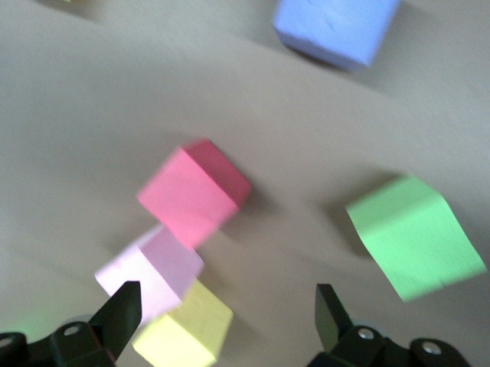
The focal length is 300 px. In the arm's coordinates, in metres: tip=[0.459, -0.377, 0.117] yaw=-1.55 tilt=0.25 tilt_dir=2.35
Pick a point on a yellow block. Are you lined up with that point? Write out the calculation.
Yellow block: at (184, 332)
Spot straight below the gripper: (260, 218)
Offset right in the picture ≈ -0.061 m
Offset up in the picture ≈ -0.089 m
Picture right, in the arm's axes = (cos(yaw), sin(yaw)) = (cos(-1.55), sin(-1.55)) = (0.021, -1.000)
Picture up, in the arm's axes = (-sin(yaw), cos(yaw)) = (1.000, 0.021)
Move = offset right × picture right + offset up × picture up = -0.061 × (0.021, -1.000) + (-0.089) × (1.000, 0.021) = (-0.090, 0.059) m
Target = tip + move = (0.459, -0.377) + (-0.090, 0.059) = (0.369, -0.318) m
Length of the move = √((-0.090)² + 0.059²) = 0.108 m
Lined up (within 0.02 m)? 0.108 ≥ 0.02, so no
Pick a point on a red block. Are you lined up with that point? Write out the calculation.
Red block: at (195, 193)
Spot straight below the gripper: (260, 218)
Offset right in the picture ≈ -0.039 m
Offset up in the picture ≈ 0.042 m
Picture right, in the arm's axes = (cos(yaw), sin(yaw)) = (cos(-1.55), sin(-1.55)) = (0.021, -1.000)
Picture up, in the arm's axes = (-sin(yaw), cos(yaw)) = (1.000, 0.021)
Move = offset right × picture right + offset up × picture up = -0.039 × (0.021, -1.000) + 0.042 × (1.000, 0.021) = (0.041, 0.040) m
Target = tip + move = (0.459, -0.377) + (0.041, 0.040) = (0.500, -0.337) m
Length of the move = √(0.041² + 0.040²) = 0.057 m
Lined up (within 0.02 m)? 0.057 ≥ 0.02, so no
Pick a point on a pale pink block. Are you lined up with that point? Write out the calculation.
Pale pink block: at (149, 274)
Spot straight below the gripper: (260, 218)
Offset right in the picture ≈ -0.087 m
Offset up in the picture ≈ -0.032 m
Picture right, in the arm's axes = (cos(yaw), sin(yaw)) = (cos(-1.55), sin(-1.55)) = (0.021, -1.000)
Picture up, in the arm's axes = (-sin(yaw), cos(yaw)) = (1.000, 0.021)
Move = offset right × picture right + offset up × picture up = -0.087 × (0.021, -1.000) + (-0.032) × (1.000, 0.021) = (-0.034, 0.086) m
Target = tip + move = (0.459, -0.377) + (-0.034, 0.086) = (0.425, -0.291) m
Length of the move = √((-0.034)² + 0.086²) = 0.092 m
Lined up (within 0.02 m)? 0.092 ≥ 0.02, so no
